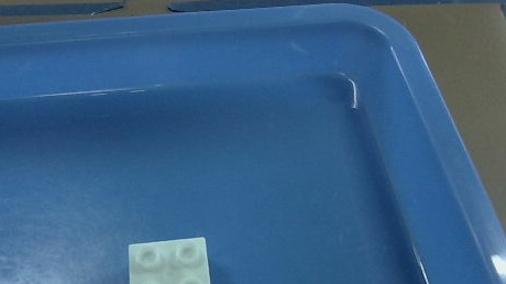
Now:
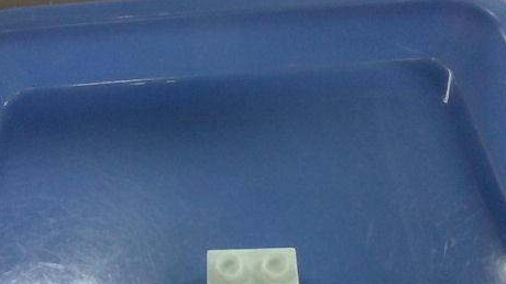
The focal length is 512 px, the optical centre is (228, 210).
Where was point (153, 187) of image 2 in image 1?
[89, 188]
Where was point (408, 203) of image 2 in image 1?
[312, 198]
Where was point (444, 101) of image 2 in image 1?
[353, 108]
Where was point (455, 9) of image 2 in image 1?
[355, 30]
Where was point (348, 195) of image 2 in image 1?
[260, 193]
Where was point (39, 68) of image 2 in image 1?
out of view
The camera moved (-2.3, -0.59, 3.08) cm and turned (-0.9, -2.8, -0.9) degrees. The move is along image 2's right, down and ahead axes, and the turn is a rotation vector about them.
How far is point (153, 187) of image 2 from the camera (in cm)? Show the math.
Match in image 1: (89, 188)
Lens distortion: small
Corrected for the turn = (89, 188) rotated by (0.9, 2.8, 0.9) degrees = (116, 178)
Shift in x = 116 - 153 = -37 px
Pixels from centre = 116 - 228 = -112 px
Depth = (focal length · move right - pixels from centre · move ahead) / shift = (512 · (-2.3) - (-112) · 3.08) / (-37) = (-1177.6 - (-344.96)) / (-37) = -832.64 / (-37) = 22.5 cm
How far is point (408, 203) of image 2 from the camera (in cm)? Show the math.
Match in image 1: (312, 198)
Lens distortion: small
Corrected for the turn = (312, 198) rotated by (0.9, 2.8, 0.9) degrees = (338, 191)
Shift in x = 338 - 408 = -70 px
Pixels from centre = 338 - 228 = 110 px
Depth = (focal length · move right - pixels from centre · move ahead) / shift = (512 · (-2.3) - 110 · 3.08) / (-70) = (-1177.6 - 338.8) / (-70) = -1516.4 / (-70) = 21.7 cm
